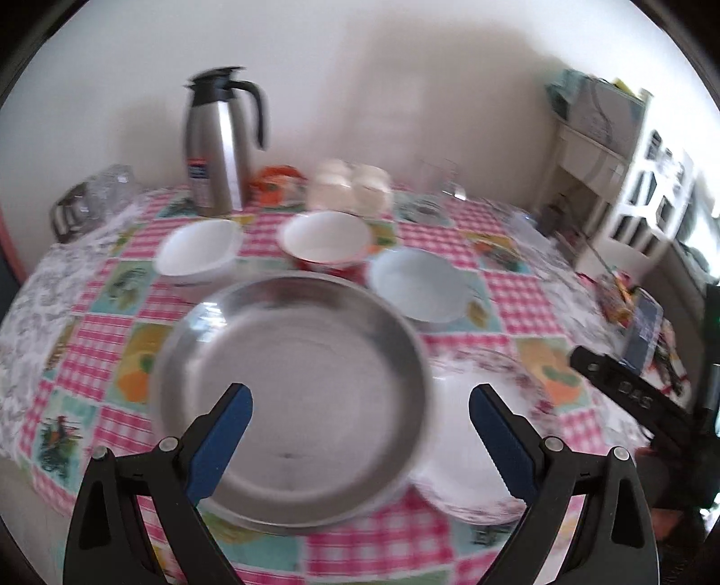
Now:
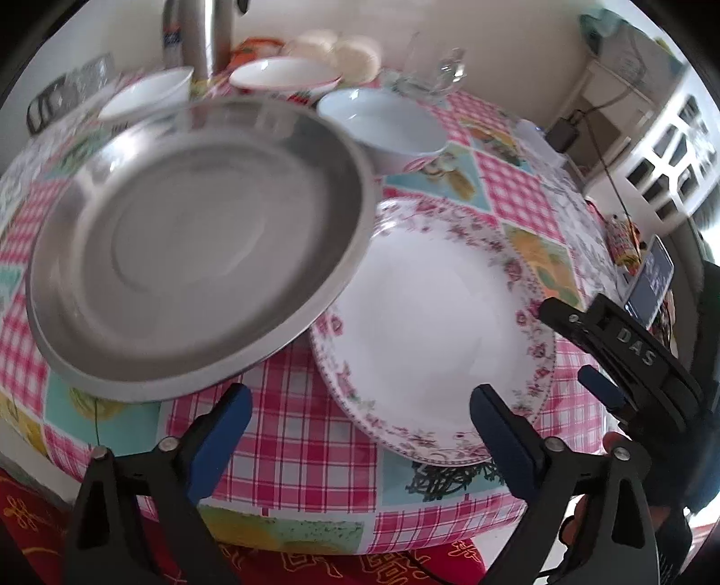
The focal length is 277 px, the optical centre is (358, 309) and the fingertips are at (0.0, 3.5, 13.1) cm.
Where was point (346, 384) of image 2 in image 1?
[431, 491]
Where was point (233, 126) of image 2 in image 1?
[306, 304]
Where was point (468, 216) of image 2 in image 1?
[488, 349]
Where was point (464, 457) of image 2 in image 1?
[507, 517]
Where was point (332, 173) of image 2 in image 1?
[401, 359]
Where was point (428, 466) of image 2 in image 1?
[485, 526]
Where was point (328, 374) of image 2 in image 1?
[418, 488]
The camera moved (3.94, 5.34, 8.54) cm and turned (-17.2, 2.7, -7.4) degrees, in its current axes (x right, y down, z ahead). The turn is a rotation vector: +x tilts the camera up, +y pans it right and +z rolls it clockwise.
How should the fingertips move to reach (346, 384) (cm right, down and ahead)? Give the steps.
Match in image 1: (431, 491)
Lens distortion: too large to triangulate
Depth by eye ≈ 13.9 cm
Right of the camera = (x - centre x) * depth / focal length = (346 - 358) * 13.9 / 277 = -0.6 cm
Down from the camera = (y - centre y) * depth / focal length = (384 - 309) * 13.9 / 277 = 3.8 cm
From the fingertips = (right, down, depth) - fingertips = (-0.6, 3.8, 13.9) - (0.0, 3.5, 13.1) = (-0.6, 0.3, 0.8) cm
Is that point where the fingertips would close? maybe
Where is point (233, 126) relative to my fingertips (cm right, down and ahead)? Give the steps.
Match in image 1: (306, 304)
Lens distortion: too large to triangulate
Depth by eye ≈ 16.5 cm
Right of the camera ≈ -9.8 cm
Down from the camera ≈ -14.3 cm
From the fingertips = (right, down, depth) - fingertips = (-9.8, -14.3, 16.5) - (0.0, 3.5, 13.1) = (-9.8, -17.8, 3.4) cm
Is that point where the fingertips would close? no
